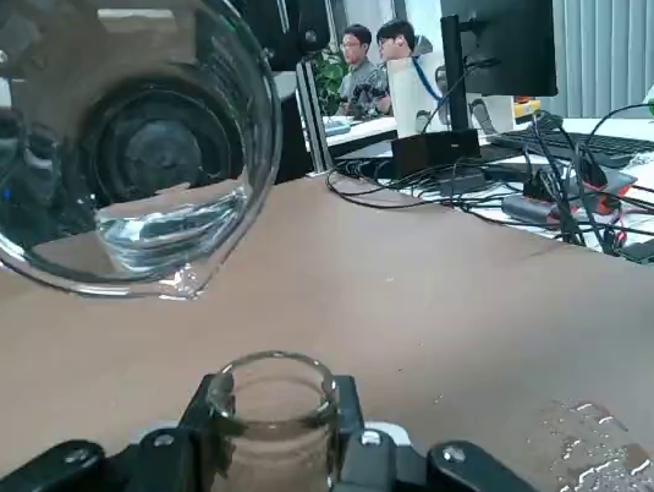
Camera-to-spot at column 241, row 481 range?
About 12.5 cm
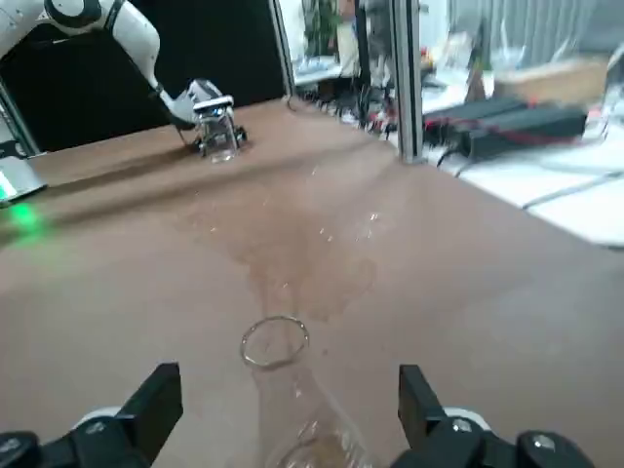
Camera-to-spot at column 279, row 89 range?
About 179.1 cm
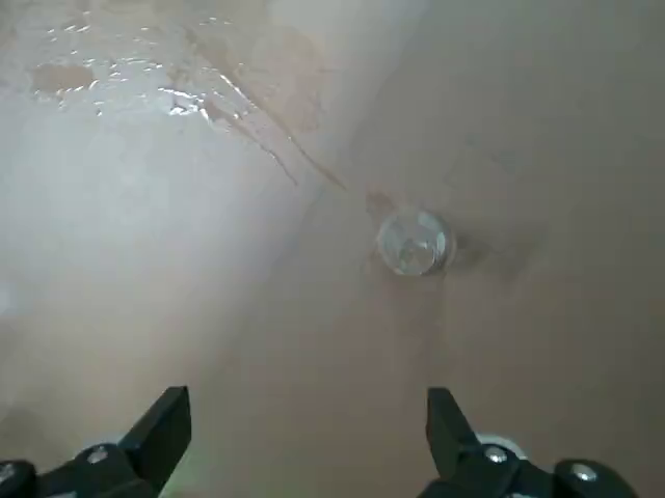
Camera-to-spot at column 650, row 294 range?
About 48.9 cm
